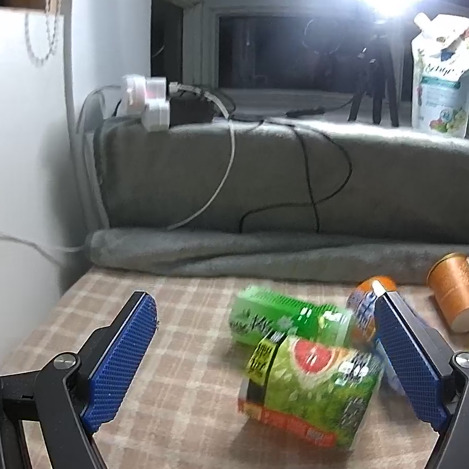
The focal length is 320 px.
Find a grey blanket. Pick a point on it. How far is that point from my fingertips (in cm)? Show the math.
Where the fingertips would meet: pixel (265, 292), depth ≈ 13.1 cm
Grey blanket: pixel (284, 256), depth ≈ 43.1 cm
Ahead = object depth − fingertip depth = 43.1 − 13.1 = 30.0 cm
Right of the fingertips ≈ 2.6 cm
Down from the fingertips ≈ 2.9 cm
Straight-line distance = √(ahead² + right² + down²) = √(30.0² + 2.6² + 2.9²) = 30.3 cm
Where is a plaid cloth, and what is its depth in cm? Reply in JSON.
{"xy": [180, 451], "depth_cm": 20.1}
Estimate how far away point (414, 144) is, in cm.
39.9
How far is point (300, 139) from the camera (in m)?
0.412
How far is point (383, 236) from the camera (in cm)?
45.0
